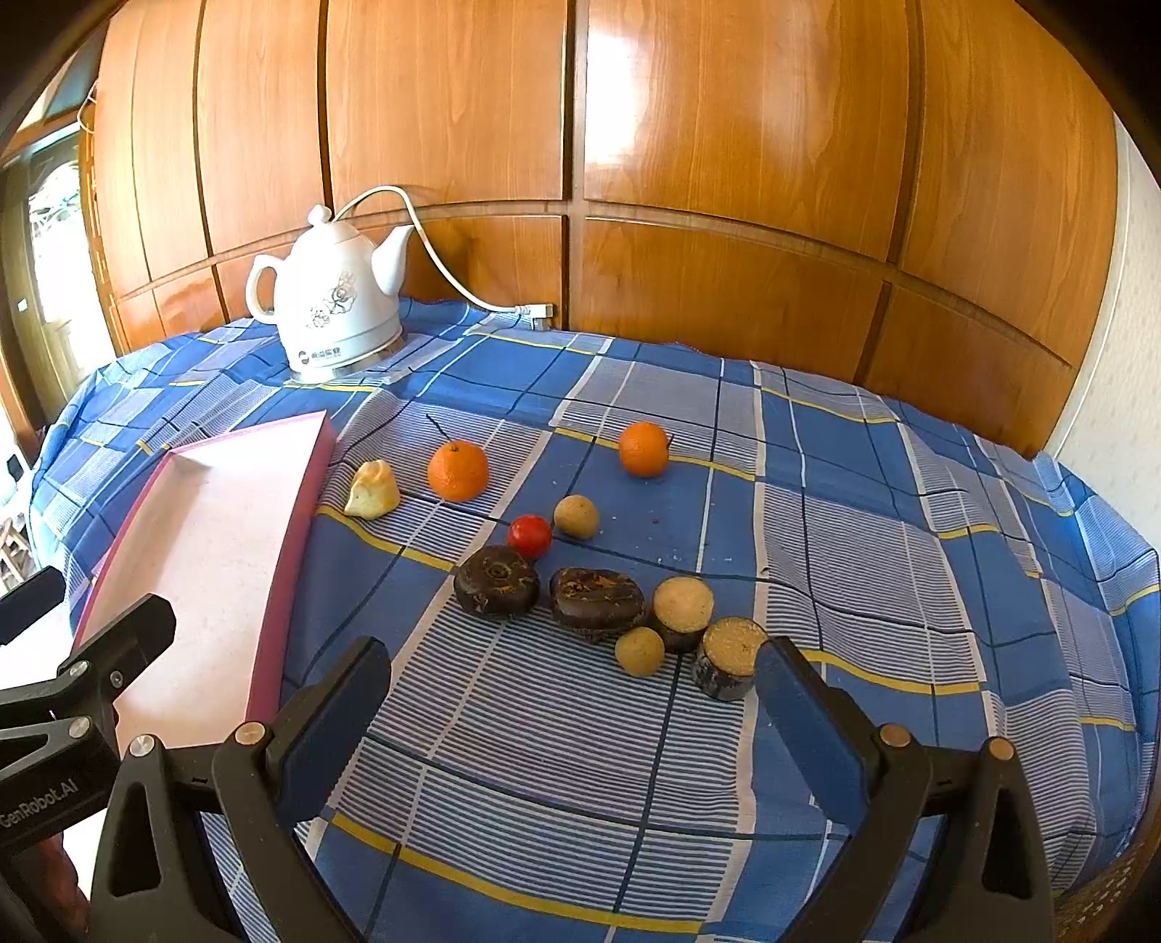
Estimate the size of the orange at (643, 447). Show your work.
Physical size ≈ 3.9 cm
Endpoints: (643, 422), (643, 476)
Size in the image = 476 − 422 = 54 px
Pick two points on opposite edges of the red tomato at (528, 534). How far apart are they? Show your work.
Physical size ≈ 2.5 cm
Endpoints: (511, 523), (548, 548)
Size in the image = √((548 − 511)² + (548 − 523)²) = 45 px
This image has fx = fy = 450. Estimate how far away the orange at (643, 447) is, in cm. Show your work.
Depth = focal length × physical size ÷ size in the image = 450 × 3.9 ÷ 54 = 32.5 cm
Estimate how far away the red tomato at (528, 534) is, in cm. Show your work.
Depth = focal length × physical size ÷ size in the image = 450 × 2.5 ÷ 45 = 25.0 cm
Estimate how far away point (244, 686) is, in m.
0.178
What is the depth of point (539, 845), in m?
0.140
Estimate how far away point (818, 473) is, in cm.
33.0
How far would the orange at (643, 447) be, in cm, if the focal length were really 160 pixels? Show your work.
Depth = focal length × physical size ÷ size in the image = 160 × 3.9 ÷ 54 = 11.6 cm
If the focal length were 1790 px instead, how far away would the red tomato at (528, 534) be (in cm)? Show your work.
Depth = focal length × physical size ÷ size in the image = 1790 × 2.5 ÷ 45 = 99.4 cm
